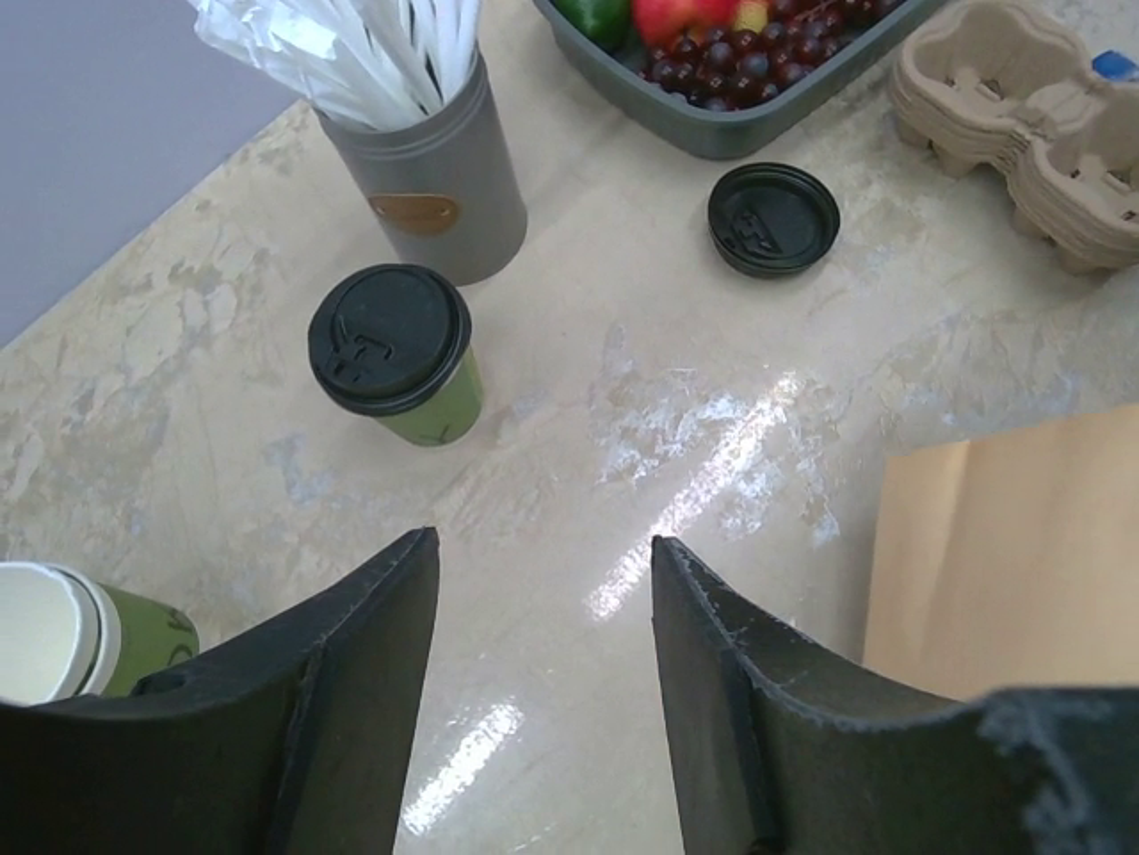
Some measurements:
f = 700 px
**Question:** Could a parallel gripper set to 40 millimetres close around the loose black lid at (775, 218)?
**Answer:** No

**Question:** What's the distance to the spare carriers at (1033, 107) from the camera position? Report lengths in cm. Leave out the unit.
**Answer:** 44

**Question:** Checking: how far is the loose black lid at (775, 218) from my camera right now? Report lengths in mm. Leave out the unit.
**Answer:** 499

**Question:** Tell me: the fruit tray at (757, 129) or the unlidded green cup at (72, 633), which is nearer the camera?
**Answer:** unlidded green cup

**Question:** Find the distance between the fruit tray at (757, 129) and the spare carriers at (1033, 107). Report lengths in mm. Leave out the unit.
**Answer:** 172

